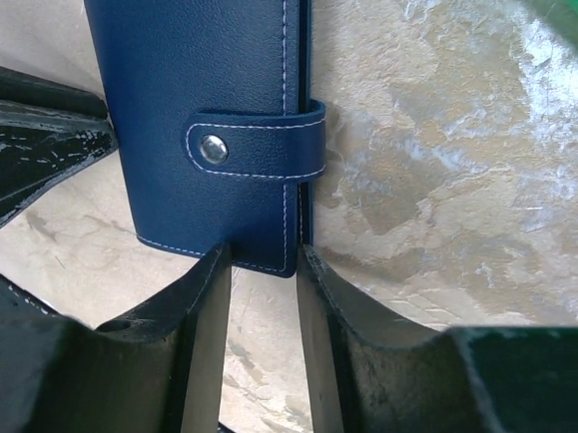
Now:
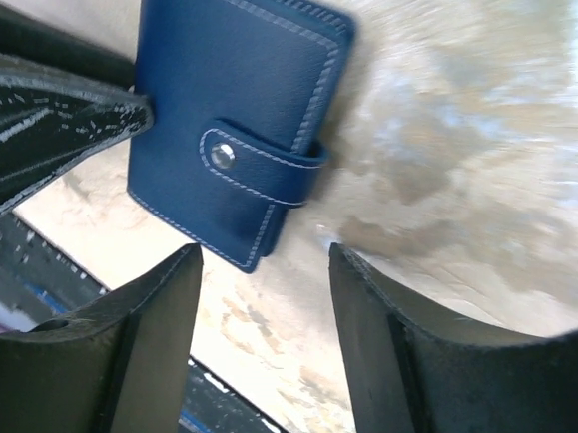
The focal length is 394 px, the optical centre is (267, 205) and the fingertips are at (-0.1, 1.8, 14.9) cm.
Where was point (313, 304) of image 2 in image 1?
[294, 334]
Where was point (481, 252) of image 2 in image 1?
[455, 277]
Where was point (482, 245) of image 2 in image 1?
[455, 271]
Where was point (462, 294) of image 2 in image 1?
[439, 318]
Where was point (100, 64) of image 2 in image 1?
[64, 99]
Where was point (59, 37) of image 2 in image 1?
[17, 78]
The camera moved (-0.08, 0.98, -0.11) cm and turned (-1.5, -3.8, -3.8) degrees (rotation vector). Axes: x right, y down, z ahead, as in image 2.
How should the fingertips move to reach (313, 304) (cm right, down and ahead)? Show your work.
Match in image 1: (294, 334)
Lens distortion: small
Corrected for the turn = (294, 334) rotated by (1.5, 3.8, 3.8) degrees = (312, 326)
Shift in y = 326 - 304 = 22 px
Pixels from centre = 326 - 205 = 121 px
Depth = (focal length * move down - pixels from centre * move ahead) / shift = (394 * 0.98 - 121 * (-0.11)) / 22 = (386.12 - (-13.31)) / 22 = 399.43 / 22 = 18.2 cm
Right of the camera = (x - centre x) * depth / focal length = (313 - 267) * 18.2 / 394 = 2.1 cm
Down from the camera = (y - centre y) * depth / focal length = (304 - 205) * 18.2 / 394 = 4.6 cm
From the fingertips = (right, down, depth) - fingertips = (2.1, 4.6, 18.2) - (-0.1, 1.8, 14.9) = (2.2, 2.8, 3.3) cm
Would closing now pinch that exact spot? no
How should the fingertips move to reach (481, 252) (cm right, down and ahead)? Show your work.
Match in image 1: (455, 277)
Lens distortion: small
Corrected for the turn = (455, 277) rotated by (1.5, 3.8, 3.8) degrees = (482, 282)
Shift in y = 282 - 252 = 30 px
Pixels from centre = 282 - 205 = 77 px
Depth = (focal length * move down - pixels from centre * move ahead) / shift = (394 * 0.98 - 77 * (-0.11)) / 30 = (386.12 - (-8.47)) / 30 = 394.59 / 30 = 13.2 cm
Right of the camera = (x - centre x) * depth / focal length = (481 - 267) * 13.2 / 394 = 7.2 cm
Down from the camera = (y - centre y) * depth / focal length = (252 - 205) * 13.2 / 394 = 1.6 cm
From the fingertips = (right, down, depth) - fingertips = (7.2, 1.6, 13.2) - (-0.1, 1.8, 14.9) = (7.3, -0.2, -1.7) cm
Would closing now pinch that exact spot? no
